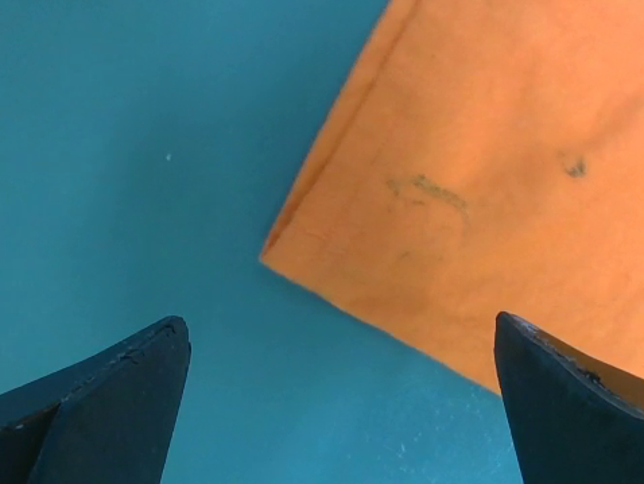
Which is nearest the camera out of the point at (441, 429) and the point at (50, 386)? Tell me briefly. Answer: The point at (50, 386) is closest.
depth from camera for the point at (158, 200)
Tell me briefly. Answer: Roughly 17.7cm from the viewpoint.
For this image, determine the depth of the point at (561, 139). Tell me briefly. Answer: 18.3cm from the camera.
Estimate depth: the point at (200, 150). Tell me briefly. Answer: Roughly 17.7cm from the viewpoint.
